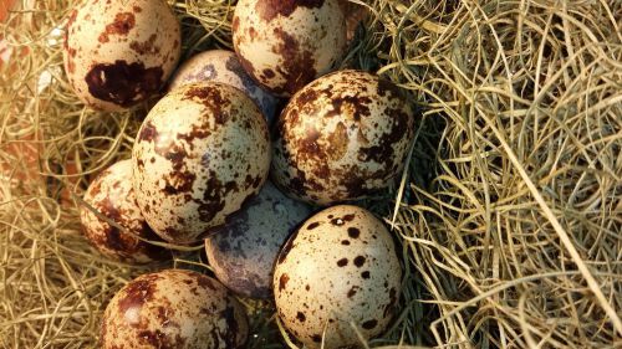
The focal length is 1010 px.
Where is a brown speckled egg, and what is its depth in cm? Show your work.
Location: (198, 159)
Edges: (159, 235), (235, 88)
Apparent size = √((235 − 159)² + (235 − 88)²) = 165 px
Physical size ≈ 3.1 cm
Depth = focal length × physical size ÷ apparent size = 1010 × 3.1 ÷ 165 = 19.0 cm
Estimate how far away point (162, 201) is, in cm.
19.0
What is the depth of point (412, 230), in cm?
20.3
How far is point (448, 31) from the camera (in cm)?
20.0
